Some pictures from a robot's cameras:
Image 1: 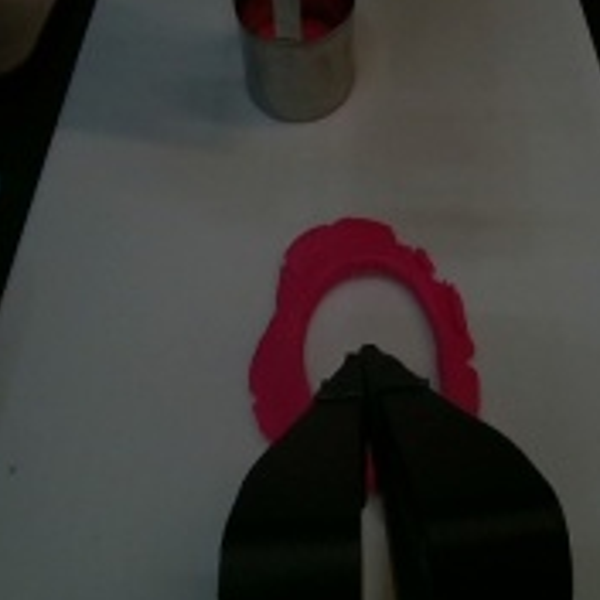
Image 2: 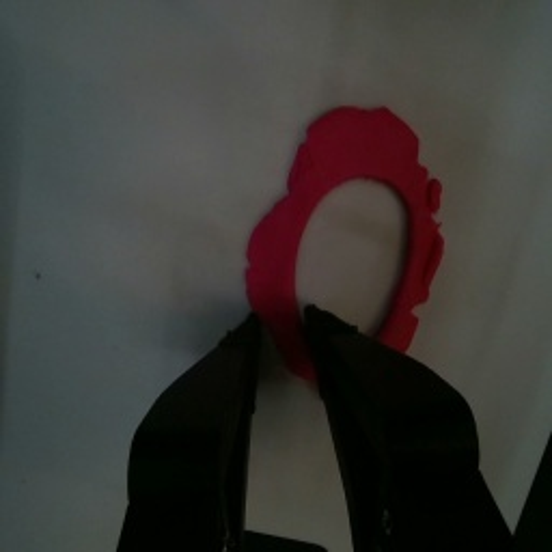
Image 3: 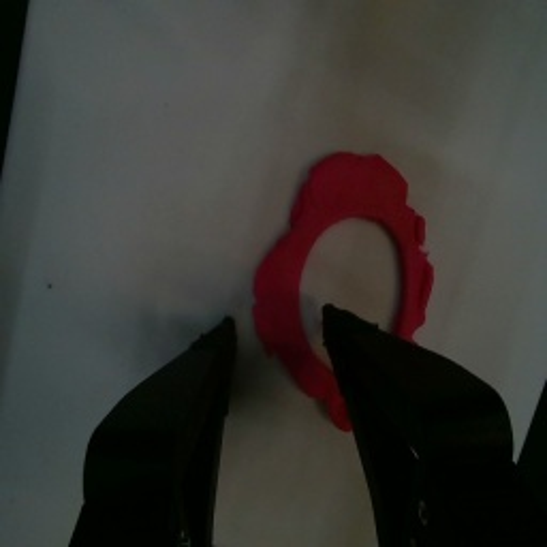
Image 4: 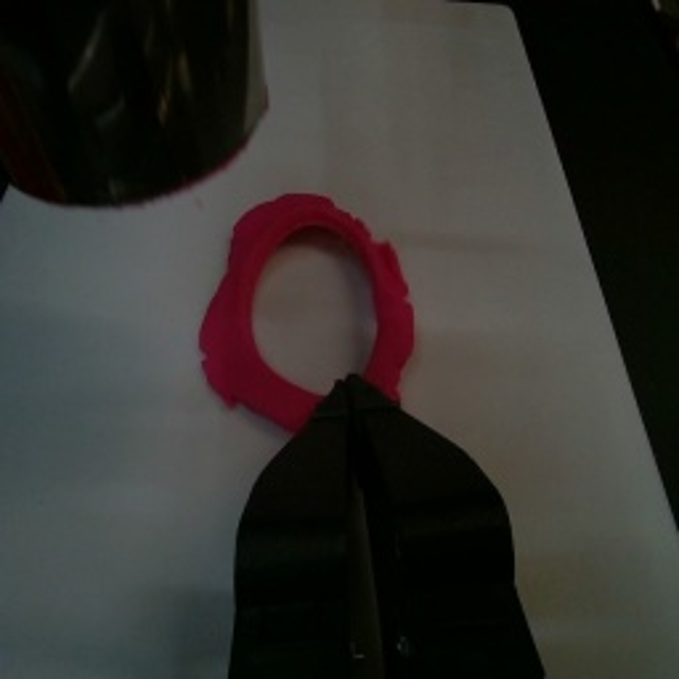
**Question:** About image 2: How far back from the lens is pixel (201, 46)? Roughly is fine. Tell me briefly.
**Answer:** 112 millimetres or so.

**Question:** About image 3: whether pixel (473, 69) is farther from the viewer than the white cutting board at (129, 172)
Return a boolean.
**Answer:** True

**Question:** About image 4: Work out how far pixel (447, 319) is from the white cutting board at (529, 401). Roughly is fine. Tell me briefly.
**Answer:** Straight line: 37 millimetres.

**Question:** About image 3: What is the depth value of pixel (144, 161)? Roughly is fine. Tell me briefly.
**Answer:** Approximately 129 millimetres.

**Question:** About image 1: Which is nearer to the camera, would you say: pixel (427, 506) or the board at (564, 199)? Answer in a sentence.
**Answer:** It's pixel (427, 506).

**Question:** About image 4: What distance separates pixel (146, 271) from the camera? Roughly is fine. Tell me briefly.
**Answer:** Roughly 162 millimetres.

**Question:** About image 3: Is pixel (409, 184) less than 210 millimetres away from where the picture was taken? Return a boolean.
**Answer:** True

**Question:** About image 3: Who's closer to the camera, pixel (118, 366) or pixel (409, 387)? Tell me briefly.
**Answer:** Pixel (409, 387), it seems.

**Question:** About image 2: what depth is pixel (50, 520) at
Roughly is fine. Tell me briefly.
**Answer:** Roughly 148 millimetres from the viewpoint.

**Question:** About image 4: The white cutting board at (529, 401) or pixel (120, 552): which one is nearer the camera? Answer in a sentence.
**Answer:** Pixel (120, 552) is closer.

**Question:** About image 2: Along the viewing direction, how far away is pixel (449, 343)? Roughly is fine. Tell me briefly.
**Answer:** Roughly 144 millimetres.

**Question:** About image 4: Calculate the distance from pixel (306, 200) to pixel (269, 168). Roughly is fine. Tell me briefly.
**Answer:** Roughly 28 millimetres.

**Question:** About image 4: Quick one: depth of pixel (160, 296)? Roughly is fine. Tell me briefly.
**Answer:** Maybe 158 millimetres.

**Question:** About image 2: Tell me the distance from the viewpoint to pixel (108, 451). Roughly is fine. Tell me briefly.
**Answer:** 143 millimetres, roughly.

